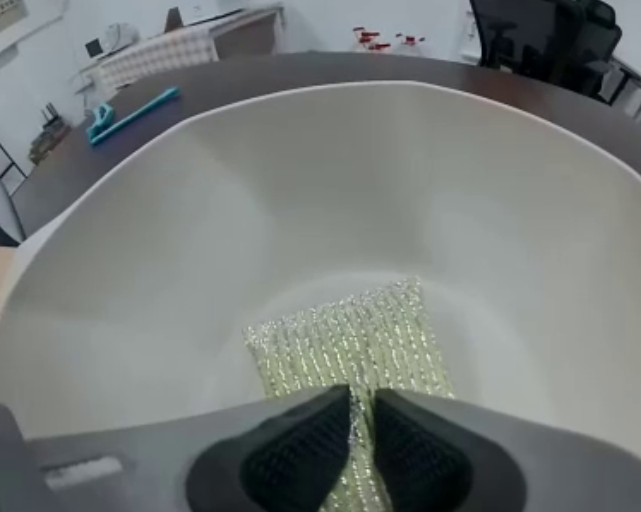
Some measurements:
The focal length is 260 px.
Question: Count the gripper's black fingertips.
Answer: There are two black fingertips.

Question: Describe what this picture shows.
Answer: A gripper with black fingertips pinches a shiny, pale yellow-green ridged pad inside a large white bowl-like container on a dark table, with a room and a black office chair in the background.

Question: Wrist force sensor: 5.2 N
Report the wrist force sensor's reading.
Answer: 5.2 N

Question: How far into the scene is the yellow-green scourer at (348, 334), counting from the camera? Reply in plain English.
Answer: That's 0.13 m.

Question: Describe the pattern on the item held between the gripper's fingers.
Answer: Shiny, sparkly parallel ridges

